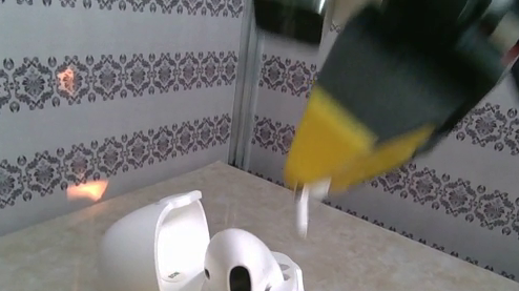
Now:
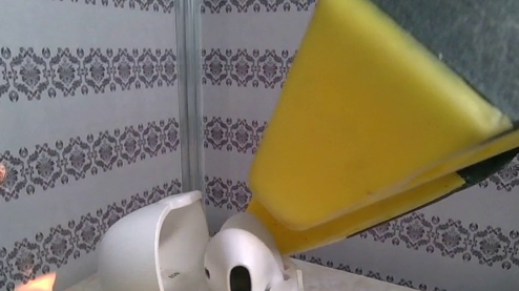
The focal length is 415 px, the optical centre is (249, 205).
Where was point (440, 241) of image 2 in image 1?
[482, 211]
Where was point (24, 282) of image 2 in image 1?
[76, 184]
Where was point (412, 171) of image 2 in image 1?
moved
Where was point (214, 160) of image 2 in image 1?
[267, 100]
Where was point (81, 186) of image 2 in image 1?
[137, 103]
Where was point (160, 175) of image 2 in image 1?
[212, 107]
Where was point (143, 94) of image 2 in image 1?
[207, 21]
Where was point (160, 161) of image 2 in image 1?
[214, 92]
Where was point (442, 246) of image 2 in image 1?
[483, 216]
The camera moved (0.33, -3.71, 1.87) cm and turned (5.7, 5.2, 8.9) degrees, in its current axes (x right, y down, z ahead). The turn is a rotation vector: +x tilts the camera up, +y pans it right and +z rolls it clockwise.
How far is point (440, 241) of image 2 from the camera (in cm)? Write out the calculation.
Match in image 1: (482, 211)
Lens distortion: small
With the camera's turn undone = (482, 211) rotated by (-5.7, -5.2, -8.9) degrees = (437, 219)
Shift in y = 219 - 241 = -22 px
Pixels from centre = 219 - 205 = 14 px
Depth = (focal length * move down - pixels from centre * move ahead) / shift = (415 * (-3.71) - 14 * 1.87) / (-22) = (-1539.65 - 26.18) / (-22) = -1565.83 / (-22) = 71.2 cm
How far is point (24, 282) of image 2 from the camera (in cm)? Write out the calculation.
Match in image 1: (76, 184)
Lens distortion: small
With the camera's turn undone = (76, 184) rotated by (-5.7, -5.2, -8.9) degrees = (31, 256)
Shift in y = 256 - 282 = -26 px
Pixels from centre = 256 - 205 = 51 px
Depth = (focal length * move down - pixels from centre * move ahead) / shift = (415 * (-3.71) - 51 * 1.87) / (-26) = (-1539.65 - 95.37) / (-26) = -1635.02 / (-26) = 62.9 cm
